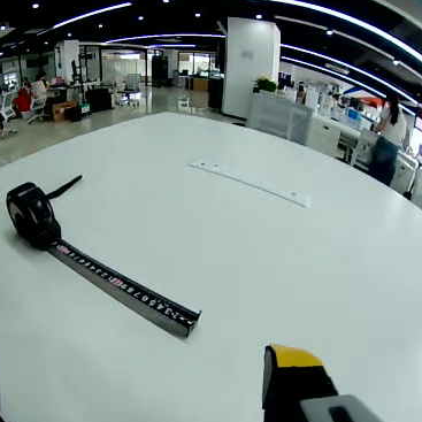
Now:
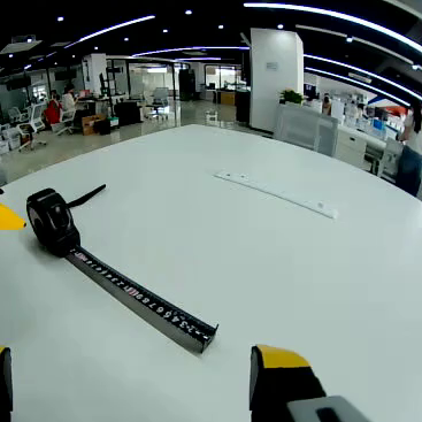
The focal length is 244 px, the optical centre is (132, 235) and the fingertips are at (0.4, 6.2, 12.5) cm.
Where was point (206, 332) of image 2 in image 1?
[190, 318]
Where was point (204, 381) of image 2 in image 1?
[189, 365]
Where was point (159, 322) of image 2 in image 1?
[144, 310]
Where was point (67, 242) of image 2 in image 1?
[49, 235]
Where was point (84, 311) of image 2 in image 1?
[68, 301]
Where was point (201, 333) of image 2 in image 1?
[185, 319]
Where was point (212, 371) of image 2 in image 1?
[196, 356]
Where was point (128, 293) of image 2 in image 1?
[112, 284]
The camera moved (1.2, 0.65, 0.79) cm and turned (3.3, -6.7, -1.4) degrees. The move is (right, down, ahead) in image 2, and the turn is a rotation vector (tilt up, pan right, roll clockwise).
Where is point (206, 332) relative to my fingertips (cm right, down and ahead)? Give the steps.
Same point in image 1: (190, 318)
Lens distortion: too large to triangulate
Estimated depth ≈ 20.5 cm
Right of the camera ≈ 6.8 cm
Down from the camera ≈ 9.0 cm
Offset = (right, down, depth) - fingertips = (6.8, 9.0, 20.5) - (0.4, 6.2, 12.5) = (6.4, 2.8, 8.0) cm
Is that point where the fingertips would close? no
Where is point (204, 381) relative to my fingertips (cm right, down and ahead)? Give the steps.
Same point in image 1: (189, 365)
Lens distortion: too large to triangulate
Estimated depth ≈ 18.0 cm
Right of the camera ≈ 6.3 cm
Down from the camera ≈ 12.8 cm
Offset = (right, down, depth) - fingertips = (6.3, 12.8, 18.0) - (0.4, 6.2, 12.5) = (5.9, 6.6, 5.5) cm
Is that point where the fingertips would close? no
